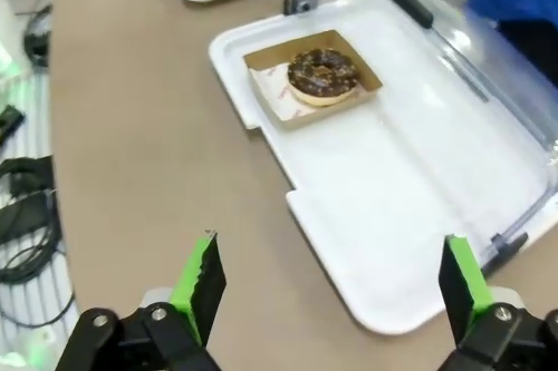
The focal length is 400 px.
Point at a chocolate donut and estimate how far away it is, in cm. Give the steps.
Location: (320, 72)
Edges: (288, 73), (358, 73)
Apparent span = 358 - 288 = 70 px
Real span ~ 9.0 cm
Depth = focal length * real span / apparent span = 400 * 9.0 / 70 = 51.4 cm
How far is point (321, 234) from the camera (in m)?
0.388
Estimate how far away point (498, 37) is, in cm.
34.9
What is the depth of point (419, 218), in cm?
42.4
